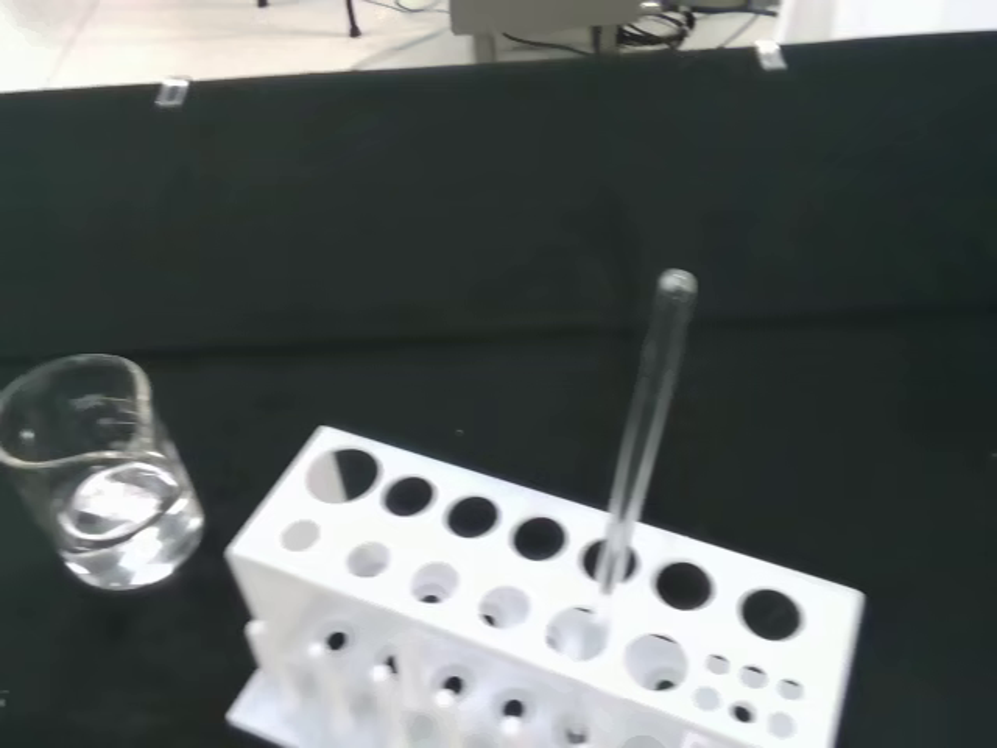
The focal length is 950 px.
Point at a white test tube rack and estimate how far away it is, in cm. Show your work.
Location: (410, 627)
Endpoints: (240, 588), (846, 588)
Span in pixels = 846 - 240 = 606 px
Physical span: about 23.3 cm
Distance from the camera = focal length * physical span / span in pixels = 950 * 23.3 / 606 = 36.5 cm
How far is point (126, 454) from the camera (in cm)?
40.0
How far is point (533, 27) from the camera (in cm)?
224.4
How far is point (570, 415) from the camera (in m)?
0.527
